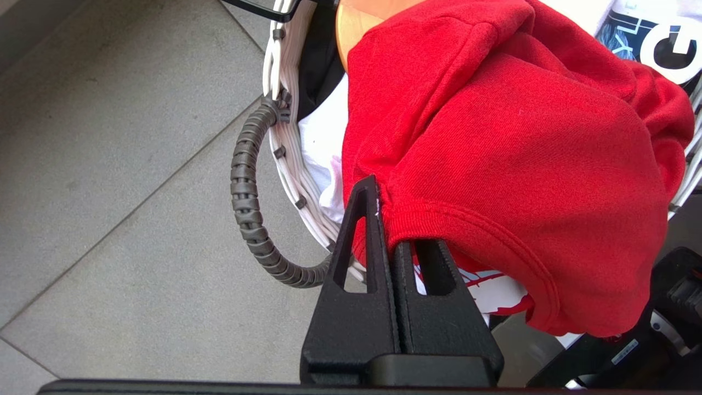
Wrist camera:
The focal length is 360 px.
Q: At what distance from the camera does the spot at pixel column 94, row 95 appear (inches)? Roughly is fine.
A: 20 inches
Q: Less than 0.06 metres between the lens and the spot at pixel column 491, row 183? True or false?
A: false
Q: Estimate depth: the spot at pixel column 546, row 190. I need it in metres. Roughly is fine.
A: 0.13 metres
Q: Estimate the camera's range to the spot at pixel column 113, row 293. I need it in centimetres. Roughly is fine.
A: 58 centimetres
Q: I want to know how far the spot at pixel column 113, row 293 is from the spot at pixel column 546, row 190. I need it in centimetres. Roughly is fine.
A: 66 centimetres
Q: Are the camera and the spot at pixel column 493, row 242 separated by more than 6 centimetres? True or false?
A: true
